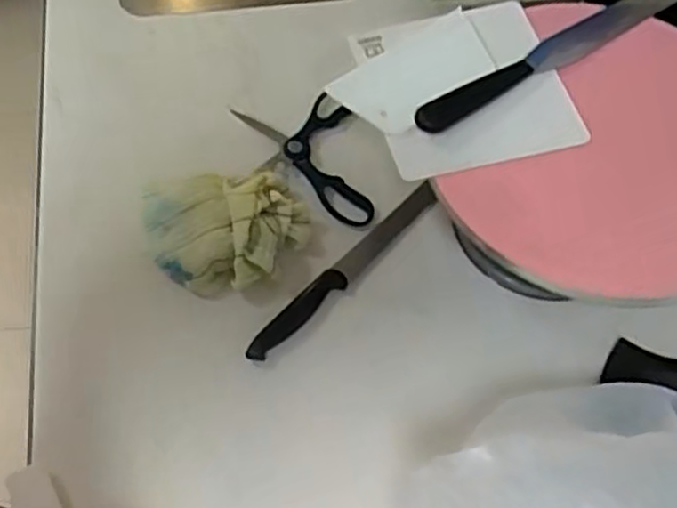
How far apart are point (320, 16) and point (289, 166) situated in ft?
0.723

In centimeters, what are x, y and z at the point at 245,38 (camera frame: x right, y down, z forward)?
(-11.1, -24.5, 80.6)

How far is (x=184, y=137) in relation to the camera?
2.353ft

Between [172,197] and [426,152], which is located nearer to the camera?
[426,152]

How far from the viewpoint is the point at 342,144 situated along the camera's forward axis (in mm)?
759

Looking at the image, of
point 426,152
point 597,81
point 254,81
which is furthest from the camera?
point 254,81

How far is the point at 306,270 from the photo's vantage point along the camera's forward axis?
681 millimetres

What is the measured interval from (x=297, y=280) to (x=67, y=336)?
0.223m

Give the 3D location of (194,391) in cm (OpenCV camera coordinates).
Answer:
(-13.3, 12.5, 61.3)

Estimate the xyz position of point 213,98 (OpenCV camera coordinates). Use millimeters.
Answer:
(-140, -168, 756)

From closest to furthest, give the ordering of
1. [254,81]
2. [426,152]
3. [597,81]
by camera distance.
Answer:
1. [426,152]
2. [597,81]
3. [254,81]

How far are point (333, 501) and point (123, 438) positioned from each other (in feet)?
0.673

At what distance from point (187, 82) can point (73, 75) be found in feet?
0.420

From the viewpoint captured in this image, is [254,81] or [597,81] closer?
[597,81]

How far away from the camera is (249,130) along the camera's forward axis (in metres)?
0.735

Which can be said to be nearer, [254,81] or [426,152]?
[426,152]

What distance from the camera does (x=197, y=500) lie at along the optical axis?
0.617 metres

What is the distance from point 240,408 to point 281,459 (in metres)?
0.063

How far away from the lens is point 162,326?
633mm

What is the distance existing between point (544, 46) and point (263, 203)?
0.283 m

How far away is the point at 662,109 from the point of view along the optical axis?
0.648m

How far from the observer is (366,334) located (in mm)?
669

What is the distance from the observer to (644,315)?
685mm
